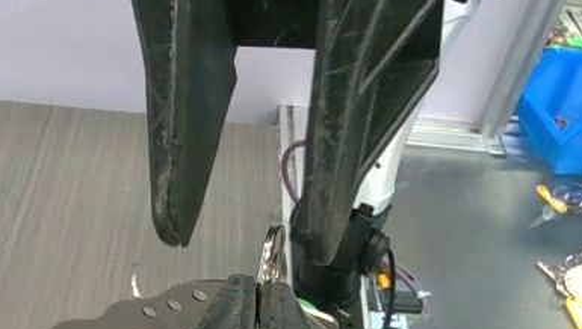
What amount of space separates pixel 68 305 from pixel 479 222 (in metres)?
0.485

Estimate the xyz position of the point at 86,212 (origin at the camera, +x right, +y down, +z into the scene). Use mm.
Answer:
(-229, 54, 721)

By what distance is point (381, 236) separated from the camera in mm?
584

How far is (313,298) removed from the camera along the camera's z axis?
2.139 feet

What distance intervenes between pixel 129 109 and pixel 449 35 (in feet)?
1.647

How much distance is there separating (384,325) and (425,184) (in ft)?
0.784

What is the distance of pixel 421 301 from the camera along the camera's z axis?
689 millimetres

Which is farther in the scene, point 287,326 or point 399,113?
point 399,113

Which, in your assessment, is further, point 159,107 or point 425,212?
point 425,212

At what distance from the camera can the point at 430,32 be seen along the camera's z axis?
0.182m

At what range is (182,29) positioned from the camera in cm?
14.8

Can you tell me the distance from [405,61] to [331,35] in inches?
2.02

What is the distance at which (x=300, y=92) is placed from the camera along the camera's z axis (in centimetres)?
90.3

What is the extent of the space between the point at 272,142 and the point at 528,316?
374mm

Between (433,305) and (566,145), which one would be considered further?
(566,145)

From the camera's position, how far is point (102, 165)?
2.571 feet

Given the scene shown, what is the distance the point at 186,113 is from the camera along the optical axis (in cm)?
15.0

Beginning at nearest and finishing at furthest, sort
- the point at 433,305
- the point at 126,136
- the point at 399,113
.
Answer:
1. the point at 399,113
2. the point at 433,305
3. the point at 126,136

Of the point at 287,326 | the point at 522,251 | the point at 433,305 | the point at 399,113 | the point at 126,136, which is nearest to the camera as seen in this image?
the point at 287,326

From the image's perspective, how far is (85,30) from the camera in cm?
81.3

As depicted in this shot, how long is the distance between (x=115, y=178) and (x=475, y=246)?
0.430m

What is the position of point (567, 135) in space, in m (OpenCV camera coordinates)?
(0.348, -0.036, 0.842)

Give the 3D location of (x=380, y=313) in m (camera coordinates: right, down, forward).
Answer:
(0.091, 0.154, 0.671)
